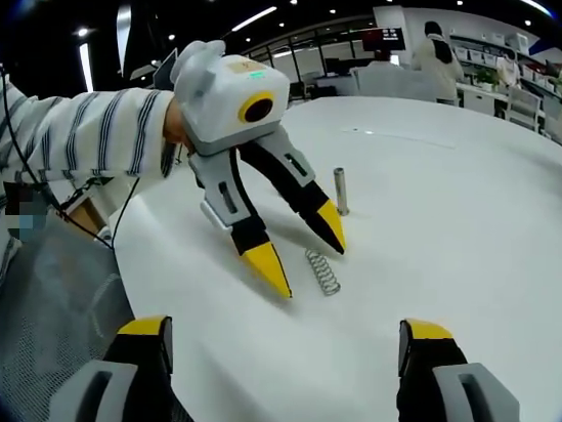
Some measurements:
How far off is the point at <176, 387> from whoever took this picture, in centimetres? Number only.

12.5

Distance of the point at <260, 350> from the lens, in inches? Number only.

5.8

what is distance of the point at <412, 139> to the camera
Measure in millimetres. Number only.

406

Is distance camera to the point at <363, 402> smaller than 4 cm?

no

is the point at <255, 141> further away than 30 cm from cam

no

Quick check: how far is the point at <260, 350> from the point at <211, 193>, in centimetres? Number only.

13.0

